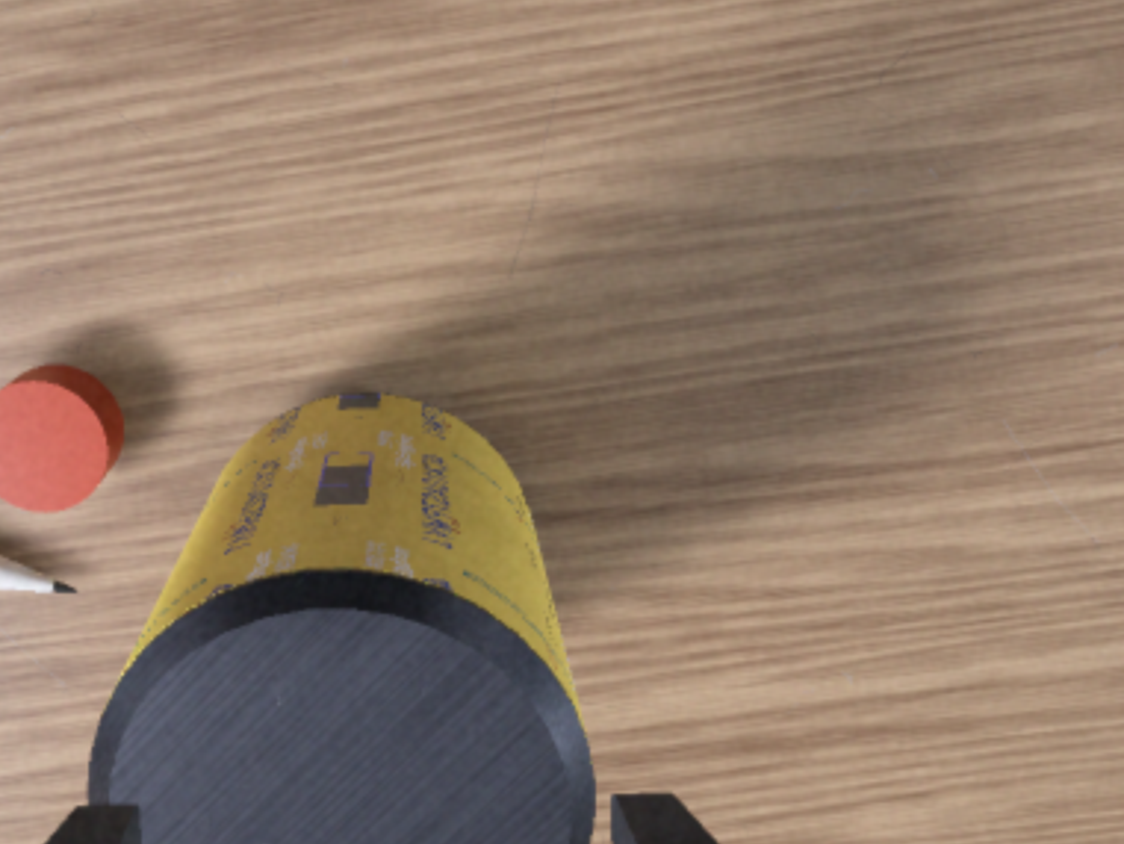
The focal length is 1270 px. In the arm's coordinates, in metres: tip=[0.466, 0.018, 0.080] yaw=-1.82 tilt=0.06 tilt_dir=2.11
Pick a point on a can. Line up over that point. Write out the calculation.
Can: pixel (352, 721)
Where the gripper would land: (382, 718)
Offset right in the picture ≈ -0.004 m
Offset up in the picture ≈ -0.001 m
Picture right, in the arm's axes = (cos(yaw), sin(yaw)) = (cos(-1.82), sin(-1.82)) = (-0.247, -0.969)
Picture up, in the arm's axes = (-sin(yaw), cos(yaw)) = (0.969, -0.247)
Move = offset right × picture right + offset up × picture up = -0.004 × (-0.247, -0.969) + (-0.001) × (0.969, -0.247) = (0.000, 0.004) m
New position = tip + move = (0.466, 0.018) + (0.000, 0.004) = (0.466, 0.022) m
Distance to move = √(0.000² + 0.004²) = 0.004 m
Lined up already (within 0.02 m)? 0.004 < 0.02, so yes
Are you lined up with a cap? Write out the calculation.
Cap: pixel (48, 438)
Where the gripper would land: (382, 718)
Offset right in the picture ≈ -0.071 m
Offset up in the picture ≈ 0.014 m
Picture right, in the arm's axes = (cos(yaw), sin(yaw)) = (cos(-1.82), sin(-1.82)) = (-0.247, -0.969)
Picture up, in the arm's axes = (-sin(yaw), cos(yaw)) = (0.969, -0.247)
Move = offset right × picture right + offset up × picture up = -0.071 × (-0.247, -0.969) + 0.014 × (0.969, -0.247) = (0.031, 0.065) m
New position = tip + move = (0.466, 0.018) + (0.031, 0.065) = (0.497, 0.083) m
Distance to move = √(0.031² + 0.065²) = 0.072 m
Lined up (within 0.02 m)? 0.072 ≥ 0.02, so no
